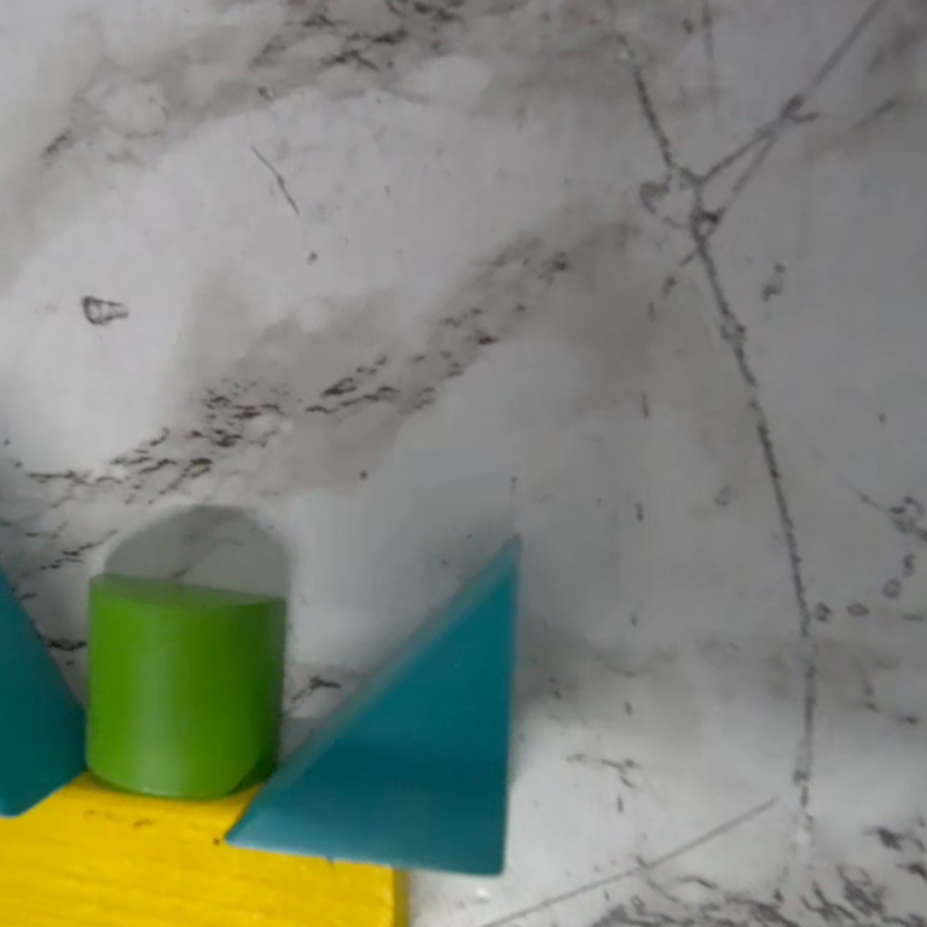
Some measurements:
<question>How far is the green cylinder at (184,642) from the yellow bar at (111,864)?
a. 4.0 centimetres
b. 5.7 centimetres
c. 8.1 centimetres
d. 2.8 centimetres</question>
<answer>a. 4.0 centimetres</answer>
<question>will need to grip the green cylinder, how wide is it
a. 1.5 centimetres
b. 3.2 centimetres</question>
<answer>b. 3.2 centimetres</answer>
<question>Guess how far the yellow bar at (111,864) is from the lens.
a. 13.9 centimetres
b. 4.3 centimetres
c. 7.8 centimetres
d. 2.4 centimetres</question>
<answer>a. 13.9 centimetres</answer>
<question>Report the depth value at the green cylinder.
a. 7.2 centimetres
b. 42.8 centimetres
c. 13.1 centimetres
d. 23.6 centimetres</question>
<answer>c. 13.1 centimetres</answer>
